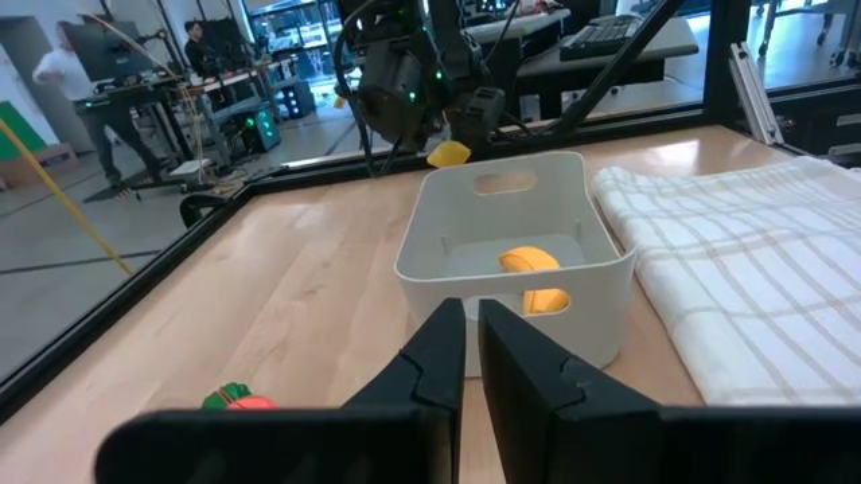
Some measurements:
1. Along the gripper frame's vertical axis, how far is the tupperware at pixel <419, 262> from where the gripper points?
down 6.9 cm
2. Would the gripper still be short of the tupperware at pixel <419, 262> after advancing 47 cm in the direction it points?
no
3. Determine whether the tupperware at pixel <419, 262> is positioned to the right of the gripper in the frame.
no
